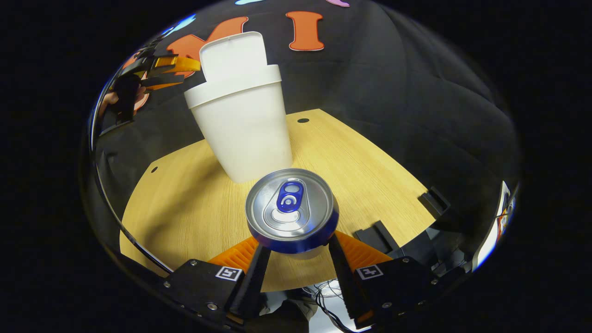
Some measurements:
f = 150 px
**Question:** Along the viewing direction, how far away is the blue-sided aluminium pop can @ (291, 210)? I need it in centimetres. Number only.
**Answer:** 9.6

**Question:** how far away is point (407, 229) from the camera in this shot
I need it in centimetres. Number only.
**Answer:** 20.1

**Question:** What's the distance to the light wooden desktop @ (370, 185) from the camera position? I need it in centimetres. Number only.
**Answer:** 29.6

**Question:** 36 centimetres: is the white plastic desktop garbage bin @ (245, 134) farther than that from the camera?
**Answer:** nope

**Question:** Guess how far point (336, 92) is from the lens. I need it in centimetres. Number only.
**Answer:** 62.1

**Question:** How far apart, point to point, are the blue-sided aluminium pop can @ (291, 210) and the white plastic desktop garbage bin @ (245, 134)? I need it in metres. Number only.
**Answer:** 0.236

